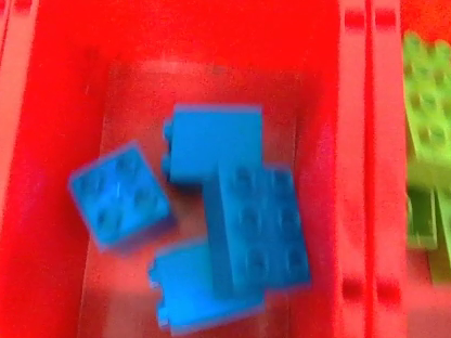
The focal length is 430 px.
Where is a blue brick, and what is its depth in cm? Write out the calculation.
Position in the image: (119, 197)
Edge pixels: (84, 218), (155, 180)
Apparent size = √((155 − 84)² + (218 − 180)²) = 81 px
Physical size ≈ 3.2 cm
Depth = focal length × physical size ÷ apparent size = 430 × 3.2 ÷ 81 = 17.0 cm
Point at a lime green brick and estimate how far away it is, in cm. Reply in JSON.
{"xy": [442, 140], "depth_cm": 15.8}
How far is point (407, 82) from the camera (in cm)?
16.9
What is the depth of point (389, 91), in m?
0.133
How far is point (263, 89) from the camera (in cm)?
21.6
